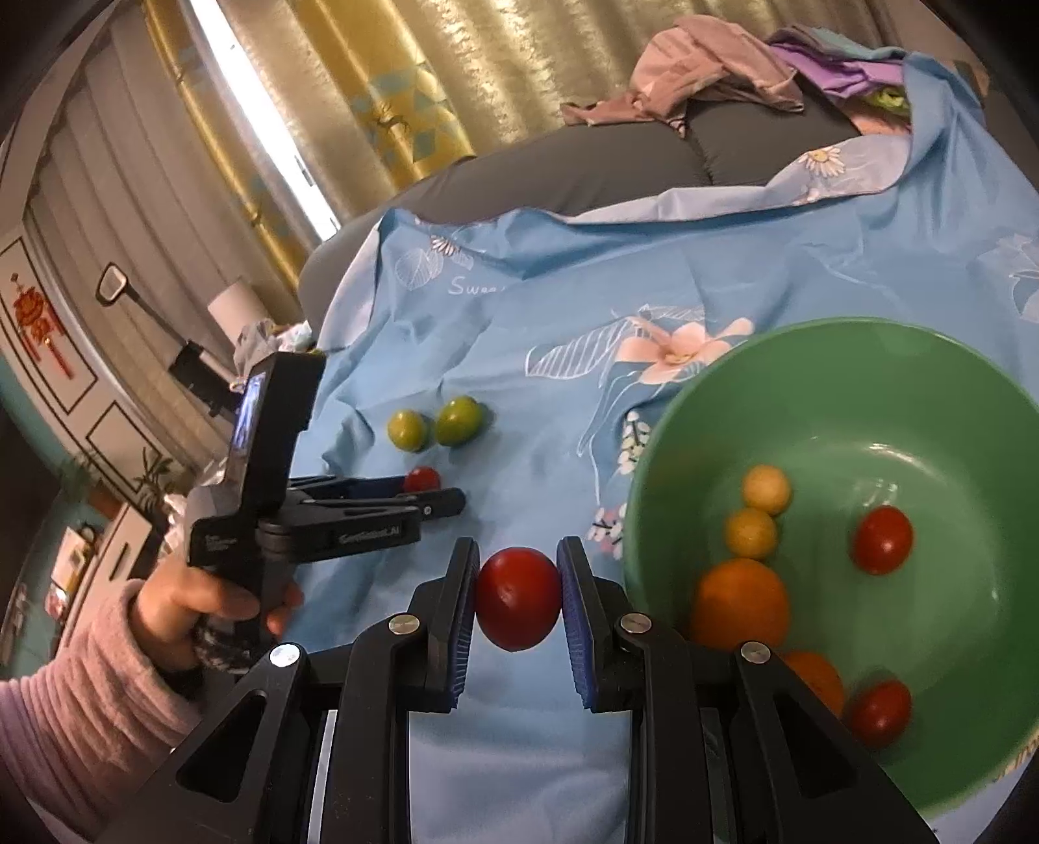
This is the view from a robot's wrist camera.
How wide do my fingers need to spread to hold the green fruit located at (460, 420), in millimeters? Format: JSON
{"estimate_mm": 35}
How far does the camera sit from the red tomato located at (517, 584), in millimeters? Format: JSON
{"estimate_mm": 102}
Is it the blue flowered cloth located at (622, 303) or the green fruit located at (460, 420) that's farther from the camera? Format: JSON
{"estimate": "blue flowered cloth"}
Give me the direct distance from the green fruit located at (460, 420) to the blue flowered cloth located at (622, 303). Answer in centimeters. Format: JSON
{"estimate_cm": 20.7}
